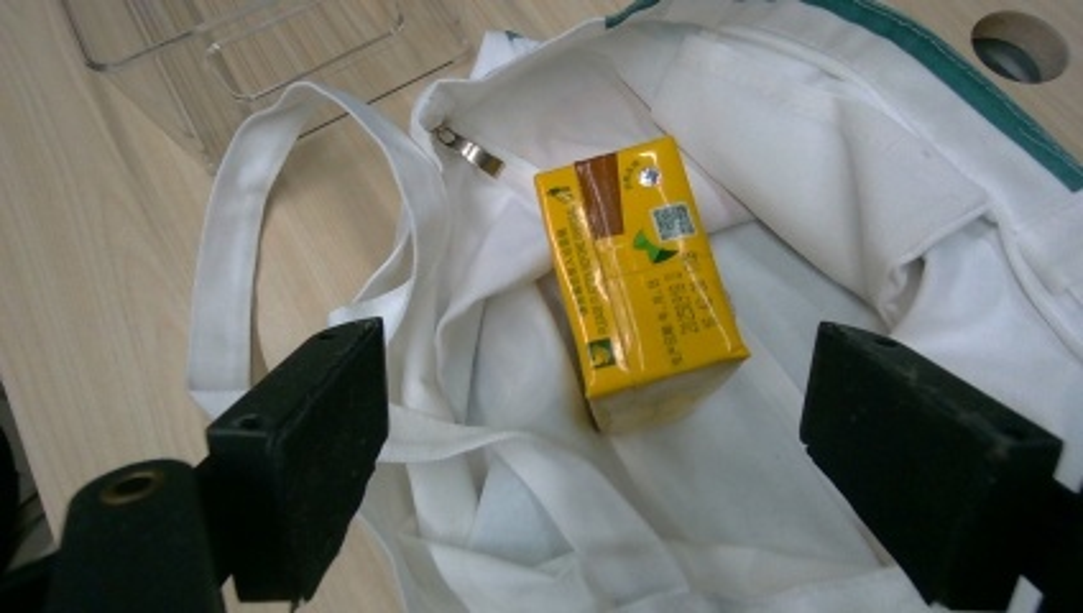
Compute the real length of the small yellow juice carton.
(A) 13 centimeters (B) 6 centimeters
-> B
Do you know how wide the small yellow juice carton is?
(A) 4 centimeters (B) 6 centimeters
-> A
